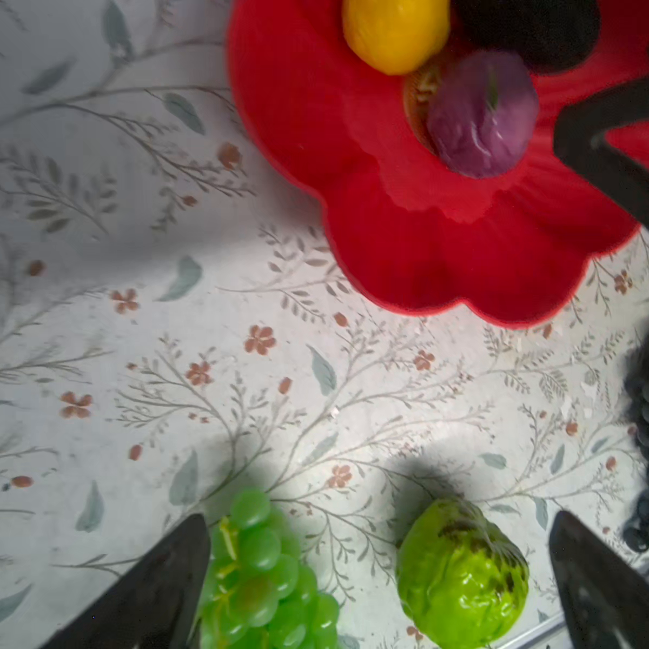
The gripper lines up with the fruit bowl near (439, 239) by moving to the right.
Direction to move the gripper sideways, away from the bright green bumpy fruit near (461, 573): left.
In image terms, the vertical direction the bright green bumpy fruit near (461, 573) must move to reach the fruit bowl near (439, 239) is up.
